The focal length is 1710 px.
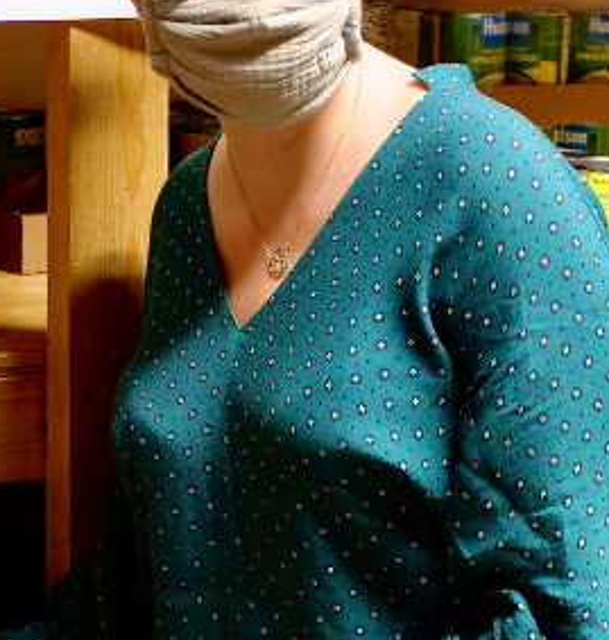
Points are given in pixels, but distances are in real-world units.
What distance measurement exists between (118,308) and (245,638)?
327mm

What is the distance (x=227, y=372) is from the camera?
3.67 feet

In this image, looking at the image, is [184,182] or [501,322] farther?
[184,182]

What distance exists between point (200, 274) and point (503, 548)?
303 mm

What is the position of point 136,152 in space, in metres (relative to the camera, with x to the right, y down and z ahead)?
(-0.13, -0.13, 1.33)

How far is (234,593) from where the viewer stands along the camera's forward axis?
113 cm

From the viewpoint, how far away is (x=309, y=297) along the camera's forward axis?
3.53ft

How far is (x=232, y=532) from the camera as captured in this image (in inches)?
44.4

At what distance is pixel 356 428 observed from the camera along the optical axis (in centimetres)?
103

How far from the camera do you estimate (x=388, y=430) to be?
1.03 meters

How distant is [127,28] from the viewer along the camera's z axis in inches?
51.2

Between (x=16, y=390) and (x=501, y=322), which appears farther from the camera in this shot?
(x=16, y=390)

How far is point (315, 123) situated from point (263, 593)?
308 mm

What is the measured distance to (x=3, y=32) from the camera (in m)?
1.90

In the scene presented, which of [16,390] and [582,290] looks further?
[16,390]

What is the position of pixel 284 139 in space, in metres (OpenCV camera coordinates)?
(-0.01, -0.12, 1.12)

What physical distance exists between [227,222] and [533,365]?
0.93ft

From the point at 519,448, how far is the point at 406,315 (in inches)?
4.5

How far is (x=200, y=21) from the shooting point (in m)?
1.03

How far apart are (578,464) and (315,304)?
0.64 ft

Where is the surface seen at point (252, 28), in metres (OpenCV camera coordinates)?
(-0.03, -0.17, 1.01)
